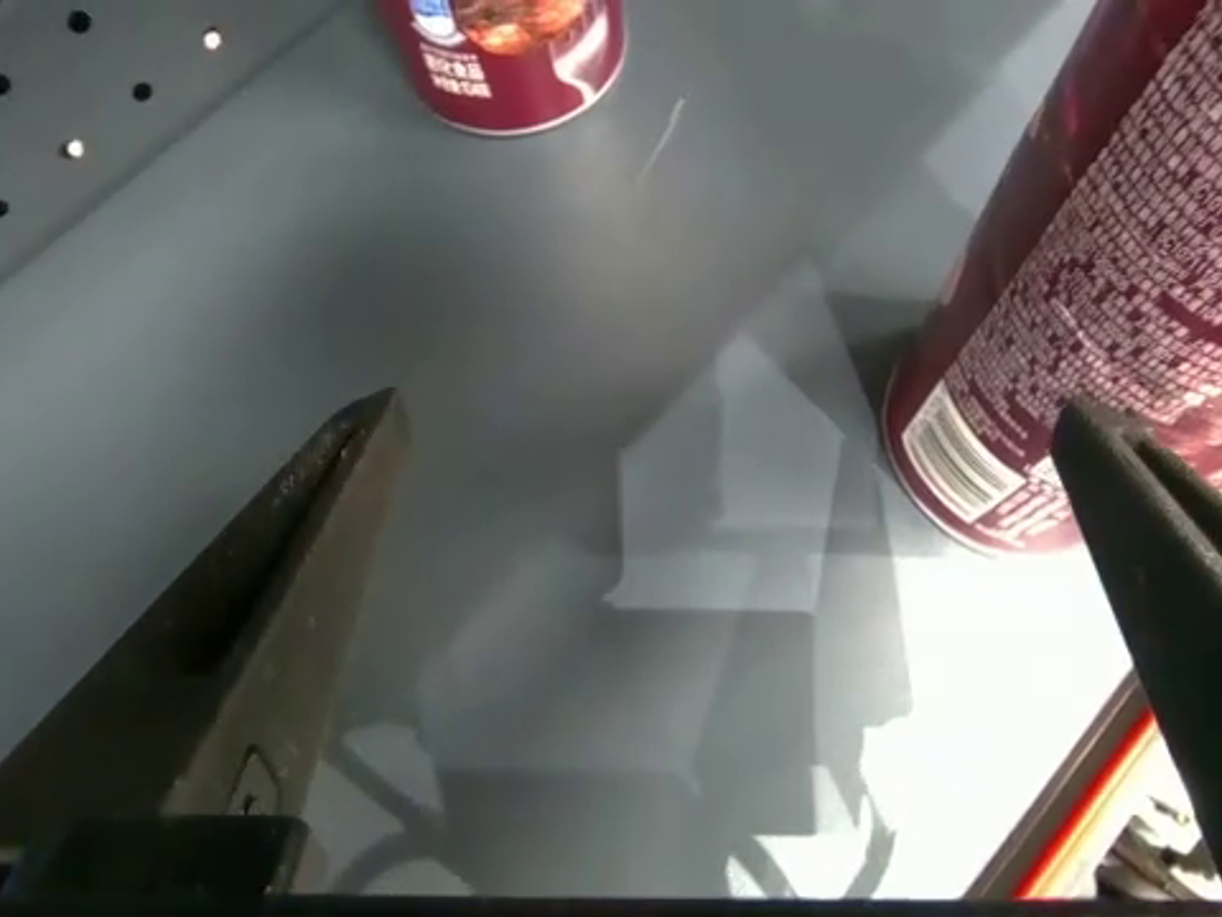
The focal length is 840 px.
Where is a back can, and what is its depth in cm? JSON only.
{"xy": [500, 57], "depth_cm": 20.8}
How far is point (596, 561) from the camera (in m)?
0.19
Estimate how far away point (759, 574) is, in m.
0.19
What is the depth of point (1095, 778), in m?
0.17
